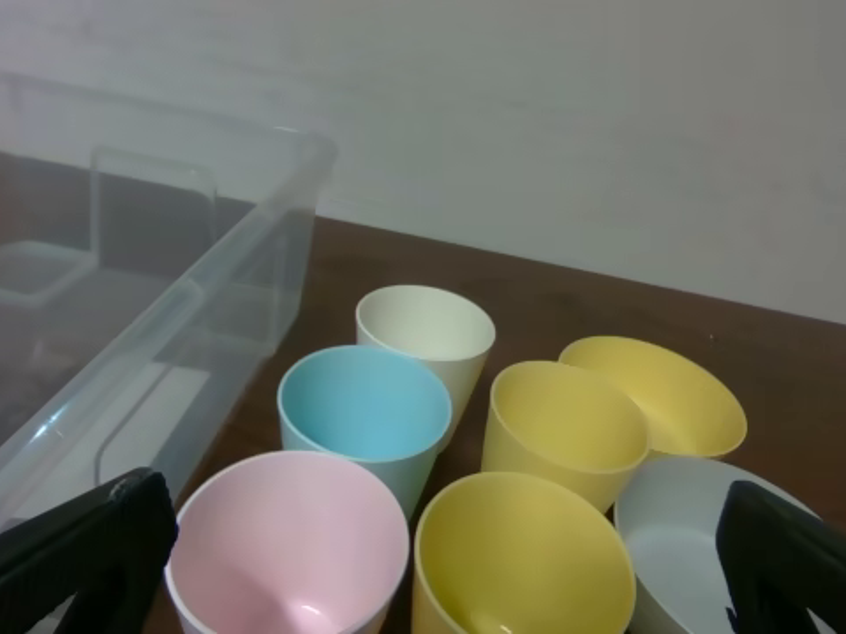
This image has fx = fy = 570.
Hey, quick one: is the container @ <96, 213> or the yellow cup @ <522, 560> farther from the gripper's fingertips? container
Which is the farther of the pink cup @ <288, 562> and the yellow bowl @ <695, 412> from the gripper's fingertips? yellow bowl
